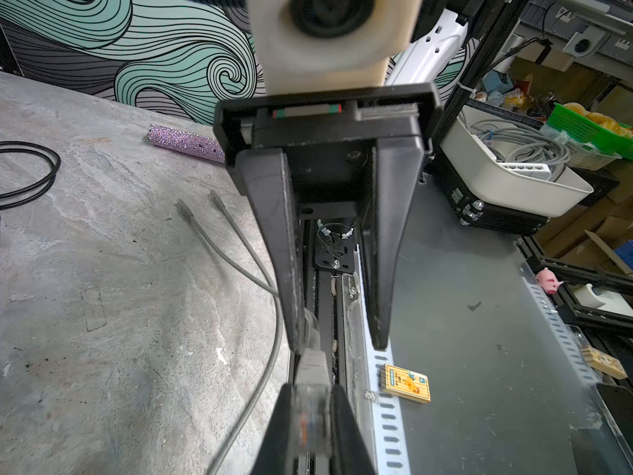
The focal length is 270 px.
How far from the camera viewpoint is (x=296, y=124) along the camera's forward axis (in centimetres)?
11.5

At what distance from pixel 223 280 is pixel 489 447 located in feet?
1.310

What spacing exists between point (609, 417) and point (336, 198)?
0.560 meters

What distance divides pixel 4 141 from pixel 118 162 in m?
0.165

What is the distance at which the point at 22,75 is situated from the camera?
623mm

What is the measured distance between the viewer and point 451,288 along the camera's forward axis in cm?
49.6

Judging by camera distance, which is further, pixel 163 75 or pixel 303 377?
pixel 163 75

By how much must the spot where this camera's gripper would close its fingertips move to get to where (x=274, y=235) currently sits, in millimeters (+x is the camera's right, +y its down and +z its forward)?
(-13, -54, 15)

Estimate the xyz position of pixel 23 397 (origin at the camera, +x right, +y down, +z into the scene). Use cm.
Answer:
(-28.4, 14.4, 24.4)

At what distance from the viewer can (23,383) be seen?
0.821 feet

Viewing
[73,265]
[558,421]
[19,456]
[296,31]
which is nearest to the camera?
[296,31]

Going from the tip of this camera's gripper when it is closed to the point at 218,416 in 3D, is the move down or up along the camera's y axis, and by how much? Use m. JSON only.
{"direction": "down", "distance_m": 0.126}

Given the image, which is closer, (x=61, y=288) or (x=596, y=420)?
(x=61, y=288)

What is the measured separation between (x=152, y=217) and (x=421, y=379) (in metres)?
0.455

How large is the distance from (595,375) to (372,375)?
413mm

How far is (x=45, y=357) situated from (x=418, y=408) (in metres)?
0.430

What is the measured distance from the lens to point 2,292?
295mm

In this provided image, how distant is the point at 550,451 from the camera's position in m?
0.352

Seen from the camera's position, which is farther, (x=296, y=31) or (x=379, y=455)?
(x=379, y=455)

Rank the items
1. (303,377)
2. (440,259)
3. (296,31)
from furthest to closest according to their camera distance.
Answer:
(440,259)
(303,377)
(296,31)

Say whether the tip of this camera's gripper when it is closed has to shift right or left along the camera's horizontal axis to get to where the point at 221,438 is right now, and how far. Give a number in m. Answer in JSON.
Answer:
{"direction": "left", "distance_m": 0.094}

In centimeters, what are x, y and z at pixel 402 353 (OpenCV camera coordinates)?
(12.2, 15.6, 38.2)

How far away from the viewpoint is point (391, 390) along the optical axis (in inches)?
13.00

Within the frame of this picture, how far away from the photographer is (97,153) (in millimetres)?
475

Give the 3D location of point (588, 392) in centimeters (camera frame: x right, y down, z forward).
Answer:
(43.2, 23.0, 43.1)

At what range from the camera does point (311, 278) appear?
1.397 feet

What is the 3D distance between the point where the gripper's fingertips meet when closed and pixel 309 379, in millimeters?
6
